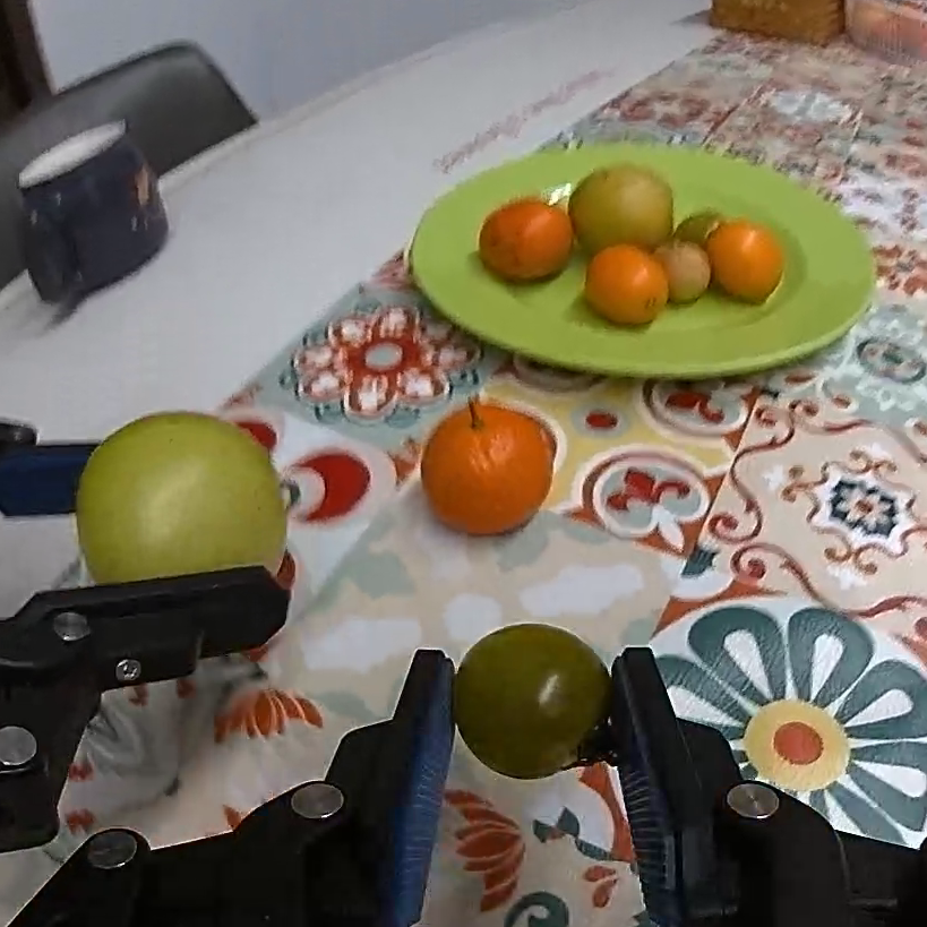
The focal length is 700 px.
Prompt: With x increasing to the right across the image, is the x-coordinate of the orange at 625,282 less than that of the dark mug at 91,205?
A) no
B) yes
Response: A

Prompt: Should a rope on the orange at 625,282 be pulled leftwards to centre it in the frame?
A) yes
B) no
Response: A

Prompt: Zoomed in at the top of this image and scrolling down, which of the dark mug or the big green fruit at 179,496 comes into view first?
A) the dark mug
B) the big green fruit
Response: A

Prompt: Suppose a robot must pull the big green fruit at 179,496, not push it, so it lines up with the image centre. Which side of the big green fruit at 179,496 should the gripper hold, left or right?
A) left
B) right
Response: B

Prompt: If a gripper carried one of them right in front of its camera, which would leave more of the scene visible, the dark mug or the orange at 625,282?
A) the dark mug
B) the orange
Response: B

Prompt: If only the left half of the picture were blacked out, would the big green fruit at 179,496 be mostly blacked out too?
A) yes
B) no
Response: A

